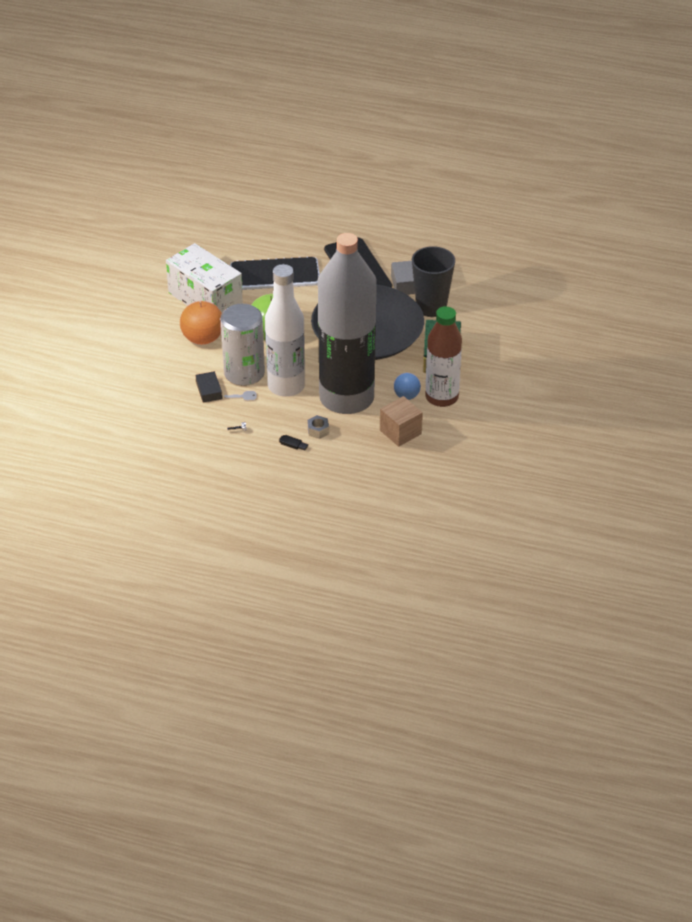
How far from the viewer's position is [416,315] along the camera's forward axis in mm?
2971

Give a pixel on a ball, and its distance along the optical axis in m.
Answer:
(406, 385), 2.840 m

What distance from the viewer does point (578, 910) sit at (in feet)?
7.266

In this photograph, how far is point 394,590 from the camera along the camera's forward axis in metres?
2.585

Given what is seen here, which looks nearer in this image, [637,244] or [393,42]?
[637,244]

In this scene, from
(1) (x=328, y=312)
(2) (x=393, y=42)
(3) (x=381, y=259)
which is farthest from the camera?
(2) (x=393, y=42)

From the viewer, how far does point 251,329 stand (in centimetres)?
281.2

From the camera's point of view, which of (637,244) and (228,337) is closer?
(228,337)

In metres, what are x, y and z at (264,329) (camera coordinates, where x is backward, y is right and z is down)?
(-2.926, -0.132, -0.213)

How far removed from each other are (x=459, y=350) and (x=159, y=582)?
23.45 inches

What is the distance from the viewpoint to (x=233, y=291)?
299.5cm

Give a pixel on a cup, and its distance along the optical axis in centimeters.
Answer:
[432,277], 294.4 centimeters

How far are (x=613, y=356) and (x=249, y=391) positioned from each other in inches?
23.44

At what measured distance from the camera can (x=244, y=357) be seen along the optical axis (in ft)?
9.341

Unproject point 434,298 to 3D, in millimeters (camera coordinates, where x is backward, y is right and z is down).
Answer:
(-2981, 146, -268)

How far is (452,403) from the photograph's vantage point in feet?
9.390

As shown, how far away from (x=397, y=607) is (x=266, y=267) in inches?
30.93

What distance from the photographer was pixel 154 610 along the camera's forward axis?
100.72 inches

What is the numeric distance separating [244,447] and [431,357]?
32.0cm
